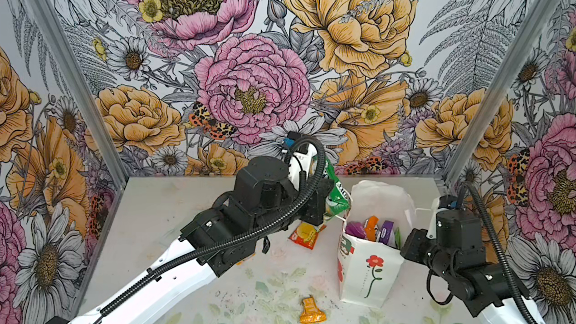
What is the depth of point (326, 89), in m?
1.013
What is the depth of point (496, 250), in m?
0.476
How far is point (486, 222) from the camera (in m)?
0.489
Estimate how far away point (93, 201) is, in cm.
107.3
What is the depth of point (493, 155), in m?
1.053
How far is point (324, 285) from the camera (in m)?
0.971
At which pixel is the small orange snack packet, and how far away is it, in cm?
(311, 314), 89.9 cm
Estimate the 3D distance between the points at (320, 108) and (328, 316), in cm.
61.1
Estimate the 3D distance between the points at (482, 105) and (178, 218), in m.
1.006
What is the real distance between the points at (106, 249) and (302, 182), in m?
0.739
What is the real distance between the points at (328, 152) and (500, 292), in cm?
77.9
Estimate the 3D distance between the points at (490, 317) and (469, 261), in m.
0.095
